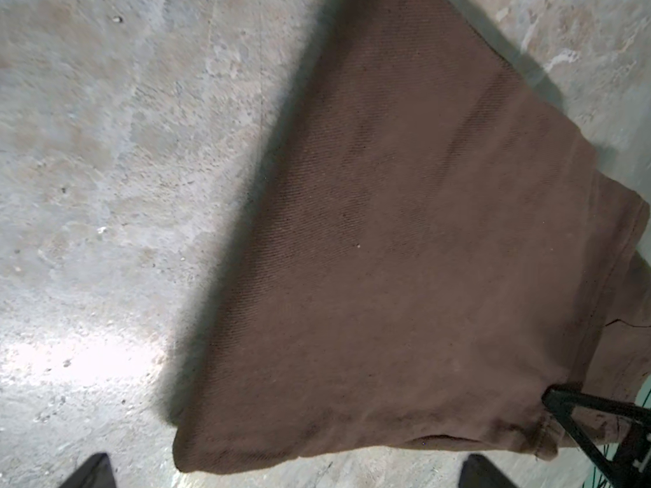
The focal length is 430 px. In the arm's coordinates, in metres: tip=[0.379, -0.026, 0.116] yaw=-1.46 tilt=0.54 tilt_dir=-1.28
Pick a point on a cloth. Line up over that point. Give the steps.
Cloth: pixel (433, 277)
Where the gripper would land: (151, 270)
Error right in the picture ≈ 0.157 m
Error up in the picture ≈ -0.037 m
Picture right, in the arm's axes = (cos(yaw), sin(yaw)) = (cos(-1.46), sin(-1.46)) = (0.111, -0.994)
Picture up, in the arm's axes = (-sin(yaw), cos(yaw)) = (0.994, 0.111)
Move = error right × picture right + error up × picture up = 0.157 × (0.111, -0.994) + (-0.037) × (0.994, 0.111) = (-0.019, -0.160) m
Goal = tip + move = (0.379, -0.026) + (-0.019, -0.160) = (0.360, -0.186) m
Length of the move = √((-0.019)² + (-0.160)²) = 0.161 m
Lined up already (within 0.02 m)? 0.161 ≥ 0.02, so no
